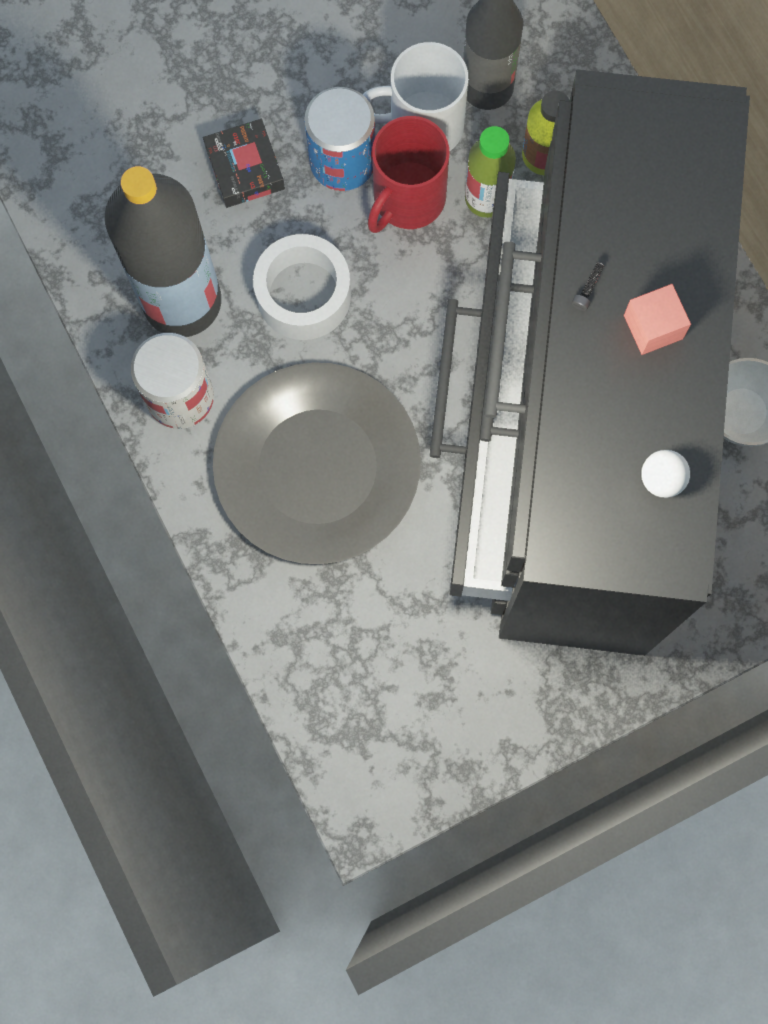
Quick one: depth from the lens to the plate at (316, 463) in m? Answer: 1.73 m.
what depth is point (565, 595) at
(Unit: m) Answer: 1.40 m.
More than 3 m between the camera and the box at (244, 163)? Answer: No.
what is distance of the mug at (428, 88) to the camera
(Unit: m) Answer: 1.81 m.
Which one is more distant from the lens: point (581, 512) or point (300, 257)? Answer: Point (300, 257).
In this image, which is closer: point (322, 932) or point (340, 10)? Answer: Point (340, 10).
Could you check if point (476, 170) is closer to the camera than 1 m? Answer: No.
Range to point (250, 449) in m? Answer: 1.73 m.
